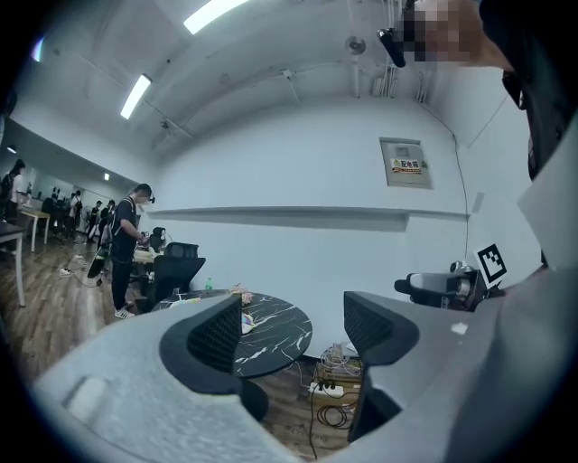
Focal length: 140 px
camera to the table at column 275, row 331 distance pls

52.3 cm

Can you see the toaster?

no

